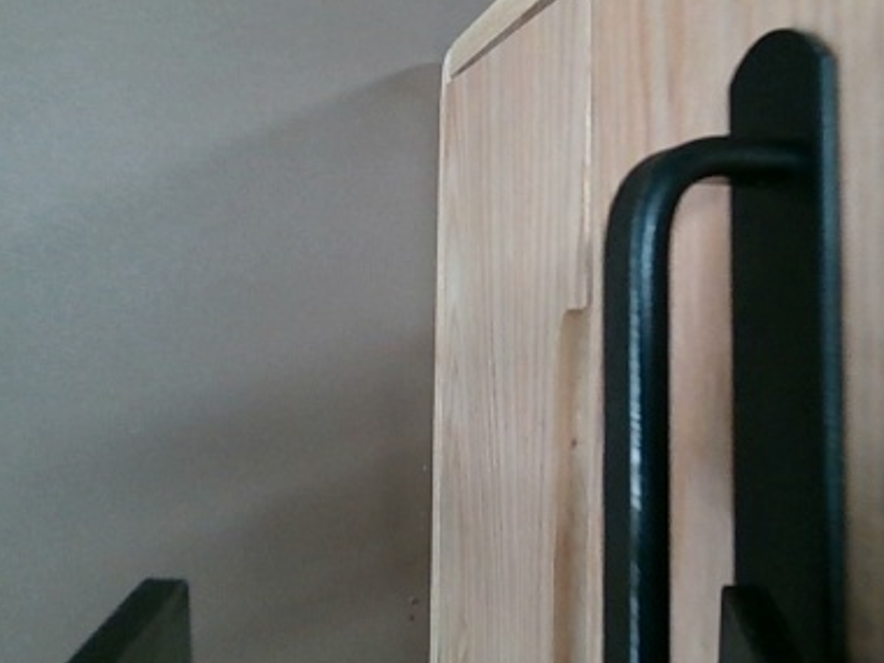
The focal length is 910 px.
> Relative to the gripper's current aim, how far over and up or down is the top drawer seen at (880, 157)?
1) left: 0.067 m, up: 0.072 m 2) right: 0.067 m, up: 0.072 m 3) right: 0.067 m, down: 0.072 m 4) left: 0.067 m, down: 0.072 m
2
